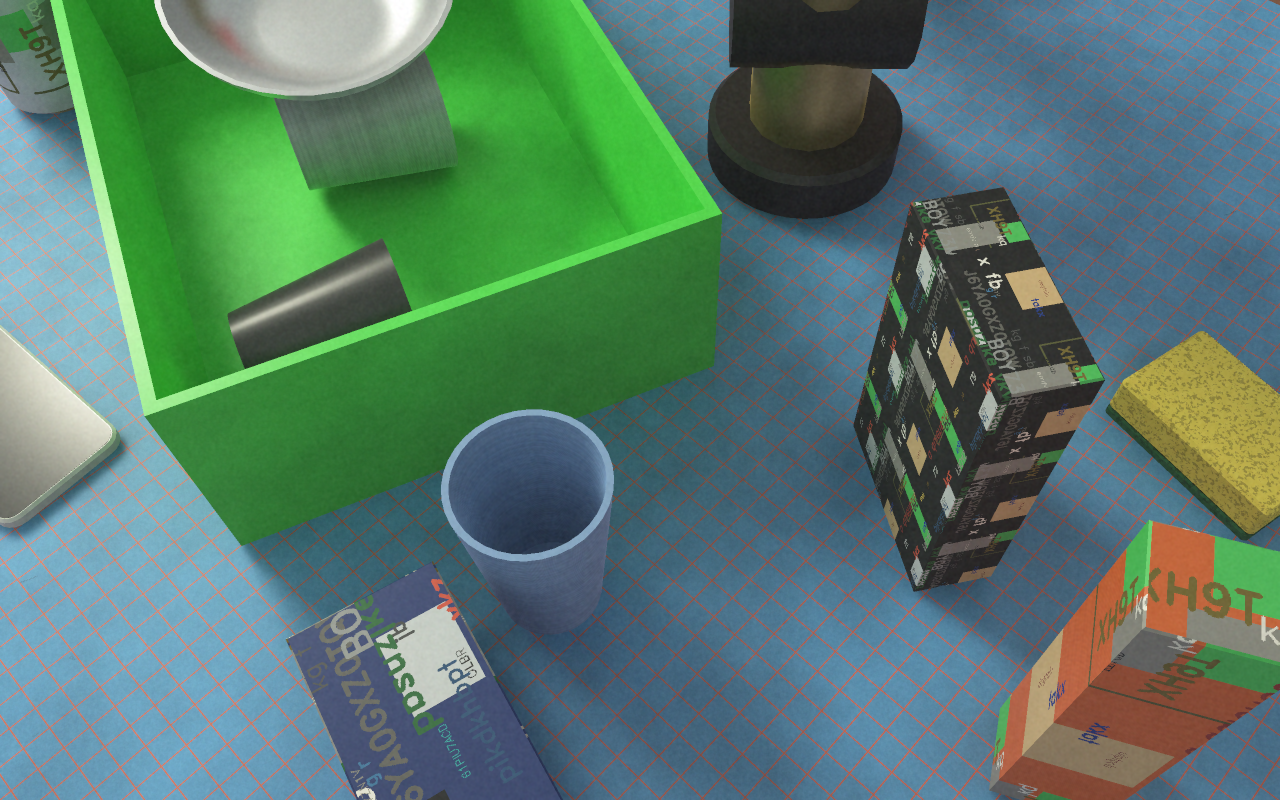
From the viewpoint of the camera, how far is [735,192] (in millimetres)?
658

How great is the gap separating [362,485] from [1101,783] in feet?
1.17

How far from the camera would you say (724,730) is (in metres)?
0.49

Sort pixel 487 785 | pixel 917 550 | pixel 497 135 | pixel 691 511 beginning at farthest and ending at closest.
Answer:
pixel 497 135, pixel 691 511, pixel 917 550, pixel 487 785

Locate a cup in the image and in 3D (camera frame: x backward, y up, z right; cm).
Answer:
[531,509], at (-51.4, -5.1, -5.1)

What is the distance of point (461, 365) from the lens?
50.6 centimetres

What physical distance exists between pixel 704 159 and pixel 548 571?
337mm

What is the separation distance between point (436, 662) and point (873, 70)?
49.3 centimetres

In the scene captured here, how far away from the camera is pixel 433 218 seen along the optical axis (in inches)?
25.94

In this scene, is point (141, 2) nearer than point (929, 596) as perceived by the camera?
No

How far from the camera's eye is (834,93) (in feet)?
1.98

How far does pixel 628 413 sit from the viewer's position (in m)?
0.58

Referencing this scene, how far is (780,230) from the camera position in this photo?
0.65 m

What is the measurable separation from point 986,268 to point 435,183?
0.37 meters

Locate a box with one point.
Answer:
(969,386)

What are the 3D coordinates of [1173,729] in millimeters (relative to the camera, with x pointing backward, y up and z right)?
(-367, -110, 178)

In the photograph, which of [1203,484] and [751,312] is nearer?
[1203,484]

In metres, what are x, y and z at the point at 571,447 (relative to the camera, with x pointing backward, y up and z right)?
(-0.471, -0.020, -0.029)

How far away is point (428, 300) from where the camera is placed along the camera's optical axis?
62.4 cm
